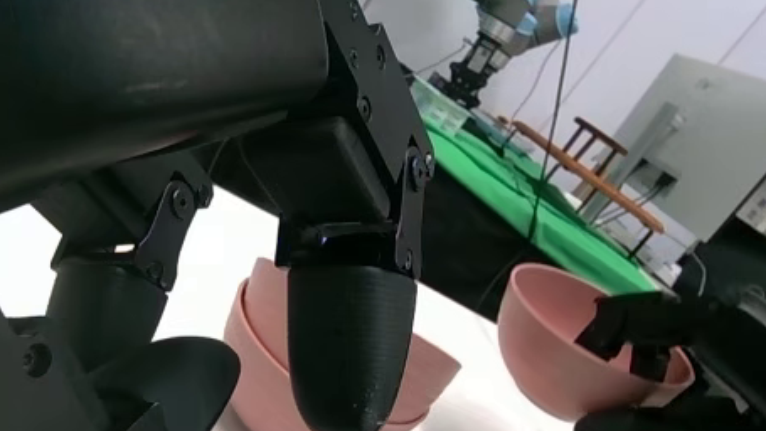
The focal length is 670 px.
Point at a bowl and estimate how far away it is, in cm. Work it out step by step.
Pixel: (527, 335)
Edge pixels: (503, 298), (643, 403)
Apparent size = sqrt((643 - 503)^2 + (403 - 298)^2) = 175 px
True size ≈ 9.4 cm
Depth = focal length * true size / apparent size = 670 * 9.4 / 175 = 36.0 cm
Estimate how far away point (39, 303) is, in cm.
32.4
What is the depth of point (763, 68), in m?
2.328
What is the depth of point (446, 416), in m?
0.486
